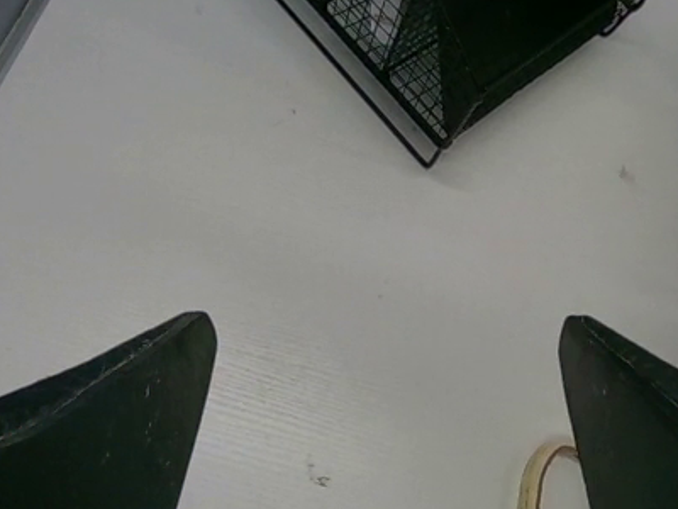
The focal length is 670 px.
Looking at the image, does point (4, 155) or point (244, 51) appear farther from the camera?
point (244, 51)

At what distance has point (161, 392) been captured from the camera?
0.12 m

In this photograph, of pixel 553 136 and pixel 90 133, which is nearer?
pixel 90 133

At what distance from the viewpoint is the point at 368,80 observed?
0.53 m

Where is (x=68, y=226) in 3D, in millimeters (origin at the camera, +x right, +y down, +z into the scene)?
(-177, -19, 457)

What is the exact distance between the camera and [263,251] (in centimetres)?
47.3

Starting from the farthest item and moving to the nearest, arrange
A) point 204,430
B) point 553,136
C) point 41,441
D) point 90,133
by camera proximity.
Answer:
1. point 553,136
2. point 90,133
3. point 204,430
4. point 41,441

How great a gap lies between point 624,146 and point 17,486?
57.1 centimetres

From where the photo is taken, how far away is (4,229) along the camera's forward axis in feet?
1.48

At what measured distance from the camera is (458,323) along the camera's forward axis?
1.571 ft

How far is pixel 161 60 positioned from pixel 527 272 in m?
0.32

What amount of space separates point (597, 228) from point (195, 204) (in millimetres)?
316

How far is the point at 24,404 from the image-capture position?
97 mm

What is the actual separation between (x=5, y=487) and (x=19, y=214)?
41.3cm

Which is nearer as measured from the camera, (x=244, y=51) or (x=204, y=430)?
(x=204, y=430)

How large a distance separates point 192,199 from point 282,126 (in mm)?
89

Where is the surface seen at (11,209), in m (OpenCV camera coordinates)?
(-0.213, -0.029, 0.455)

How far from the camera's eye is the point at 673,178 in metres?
0.56

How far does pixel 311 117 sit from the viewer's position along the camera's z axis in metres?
0.52

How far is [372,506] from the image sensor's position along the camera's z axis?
0.43m

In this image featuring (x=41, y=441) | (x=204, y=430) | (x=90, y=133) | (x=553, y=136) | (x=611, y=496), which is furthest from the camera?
(x=553, y=136)

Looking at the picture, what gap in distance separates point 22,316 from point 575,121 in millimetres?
448

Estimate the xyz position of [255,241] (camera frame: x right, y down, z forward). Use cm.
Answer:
(-5.8, -0.9, 47.5)
